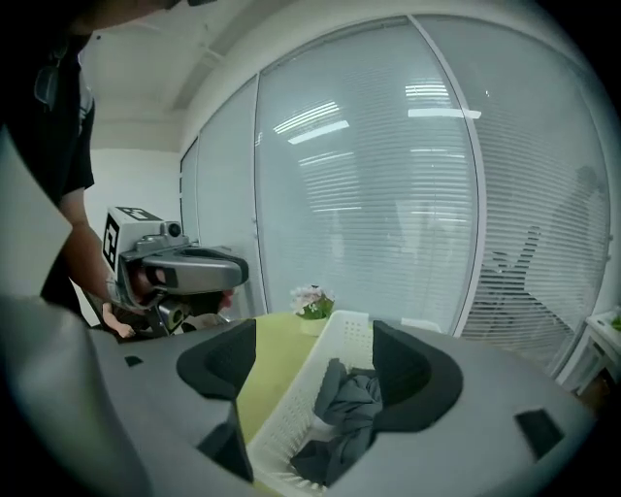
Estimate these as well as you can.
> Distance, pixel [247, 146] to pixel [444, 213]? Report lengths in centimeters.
111.5
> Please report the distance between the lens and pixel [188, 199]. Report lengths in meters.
1.432
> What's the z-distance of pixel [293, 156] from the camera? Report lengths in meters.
0.670
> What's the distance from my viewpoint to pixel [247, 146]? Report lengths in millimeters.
805
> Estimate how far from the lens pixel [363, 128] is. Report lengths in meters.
0.471
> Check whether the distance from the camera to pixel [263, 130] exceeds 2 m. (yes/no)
no
